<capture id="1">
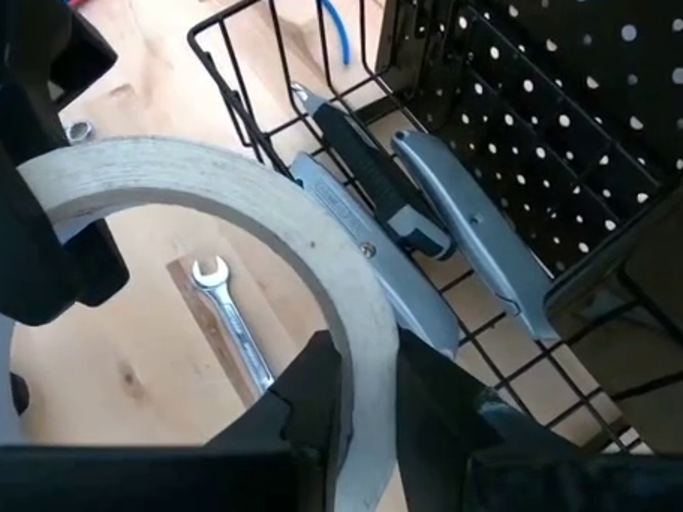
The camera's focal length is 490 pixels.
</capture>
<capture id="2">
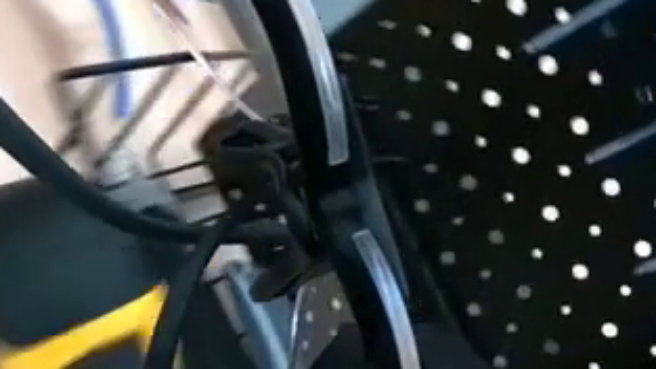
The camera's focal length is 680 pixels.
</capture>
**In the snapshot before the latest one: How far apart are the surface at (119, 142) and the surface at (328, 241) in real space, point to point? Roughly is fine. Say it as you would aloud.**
four centimetres

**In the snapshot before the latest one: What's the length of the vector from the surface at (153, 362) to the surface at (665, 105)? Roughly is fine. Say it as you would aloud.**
twenty-nine centimetres

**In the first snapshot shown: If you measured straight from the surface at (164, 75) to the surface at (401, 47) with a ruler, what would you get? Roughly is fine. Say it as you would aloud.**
nineteen centimetres

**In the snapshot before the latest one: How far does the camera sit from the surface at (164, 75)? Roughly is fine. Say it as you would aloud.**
thirty-eight centimetres

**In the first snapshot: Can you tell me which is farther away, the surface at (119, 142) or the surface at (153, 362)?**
the surface at (153, 362)

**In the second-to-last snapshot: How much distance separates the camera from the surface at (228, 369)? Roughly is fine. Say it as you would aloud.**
twenty-nine centimetres

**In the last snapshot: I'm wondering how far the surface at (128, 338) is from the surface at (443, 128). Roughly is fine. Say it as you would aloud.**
sixteen centimetres

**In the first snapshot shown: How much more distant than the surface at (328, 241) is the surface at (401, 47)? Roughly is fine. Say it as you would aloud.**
twenty-three centimetres

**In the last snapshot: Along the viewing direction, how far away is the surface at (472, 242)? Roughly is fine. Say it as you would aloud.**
twenty-nine centimetres

